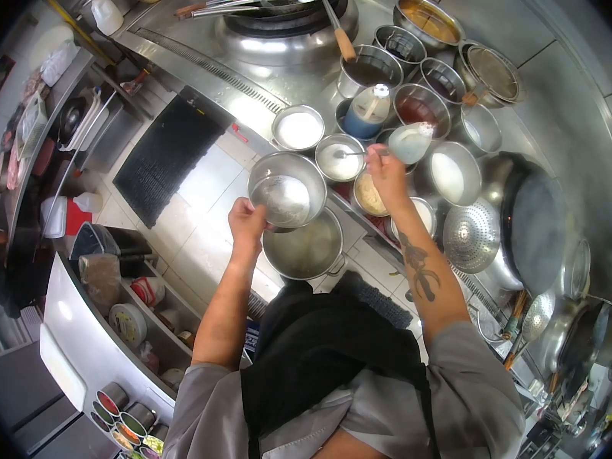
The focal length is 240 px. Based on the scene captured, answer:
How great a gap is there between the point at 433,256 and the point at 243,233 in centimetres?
35.1

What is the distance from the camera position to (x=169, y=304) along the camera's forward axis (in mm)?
1092

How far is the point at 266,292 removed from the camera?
1390 mm

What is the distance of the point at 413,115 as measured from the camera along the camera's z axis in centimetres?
58.6

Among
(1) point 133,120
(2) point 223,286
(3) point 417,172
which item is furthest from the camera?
(1) point 133,120

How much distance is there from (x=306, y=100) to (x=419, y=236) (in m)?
0.549

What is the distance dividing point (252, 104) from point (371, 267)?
1128mm

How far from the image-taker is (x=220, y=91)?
1.947 ft

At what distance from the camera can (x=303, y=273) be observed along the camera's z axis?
0.946 m

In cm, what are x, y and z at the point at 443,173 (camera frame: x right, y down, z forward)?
(38.9, -16.3, 57.3)

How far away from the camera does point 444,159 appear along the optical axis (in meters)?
0.564

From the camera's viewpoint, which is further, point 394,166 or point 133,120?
point 133,120

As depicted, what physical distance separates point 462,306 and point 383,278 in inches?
41.57

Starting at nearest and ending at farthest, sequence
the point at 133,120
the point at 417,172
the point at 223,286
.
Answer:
1. the point at 223,286
2. the point at 417,172
3. the point at 133,120

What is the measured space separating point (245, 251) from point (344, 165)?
32.7 cm

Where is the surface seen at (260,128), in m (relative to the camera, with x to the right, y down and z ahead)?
(-0.136, -0.302, 0.647)

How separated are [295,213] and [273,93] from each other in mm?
413

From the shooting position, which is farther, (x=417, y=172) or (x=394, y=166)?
(x=417, y=172)

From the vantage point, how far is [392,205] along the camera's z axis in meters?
0.420

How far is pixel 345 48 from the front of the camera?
0.398 meters

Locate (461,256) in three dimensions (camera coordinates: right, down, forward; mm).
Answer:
(512, 88, 651)

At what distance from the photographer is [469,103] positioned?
41.7 cm
